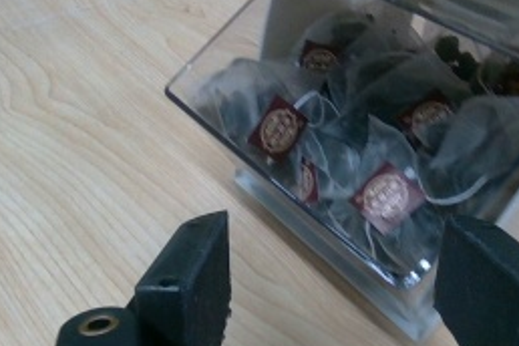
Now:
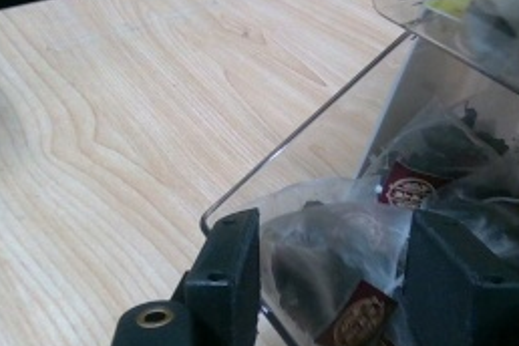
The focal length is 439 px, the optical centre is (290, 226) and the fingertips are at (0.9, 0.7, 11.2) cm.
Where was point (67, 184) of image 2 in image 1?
[24, 130]
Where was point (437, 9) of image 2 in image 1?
out of view
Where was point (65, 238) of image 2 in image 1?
[23, 169]
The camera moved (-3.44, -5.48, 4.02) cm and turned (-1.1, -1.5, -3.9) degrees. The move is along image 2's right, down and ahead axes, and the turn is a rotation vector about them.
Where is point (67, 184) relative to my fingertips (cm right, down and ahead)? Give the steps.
Same point in image 1: (24, 130)
Lens distortion: small
Corrected for the turn = (24, 130) rotated by (1.1, 1.5, 3.9) degrees = (46, 105)
Disparity in y = 105 - 184 = -79 px
Pixels from centre = 105 - 226 = -121 px
Depth = (focal length × move down - pixels from centre × move ahead) / disparity = (439 × (-5.48) - (-121) × 4.02) / (-79) = (-2405.72 - (-486.42)) / (-79) = -1919.3 / (-79) = 24.3 cm
Right of the camera ≈ -12.5 cm
Down from the camera ≈ -2.4 cm
From the fingertips = (right, down, depth) - fingertips = (-12.5, -2.4, 24.3) - (0.9, 0.7, 11.2) = (-13.4, -3.1, 13.1) cm
Is that point where the fingertips would close? no
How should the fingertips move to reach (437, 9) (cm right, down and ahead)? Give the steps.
Same point in image 1: out of view, so can't triangulate
Depth by eye ≈ 9.8 cm
Right of the camera = (x - centre x) × depth / focal length = (437 - 290) × 9.8 / 439 = 3.3 cm
Down from the camera = (y - centre y) × depth / focal length = (9 - 226) × 9.8 / 439 = -4.8 cm
From the fingertips = (right, down, depth) - fingertips = (3.3, -4.8, 9.8) - (0.9, 0.7, 11.2) = (2.4, -5.5, -1.4) cm
Is that point where the fingertips would close? no
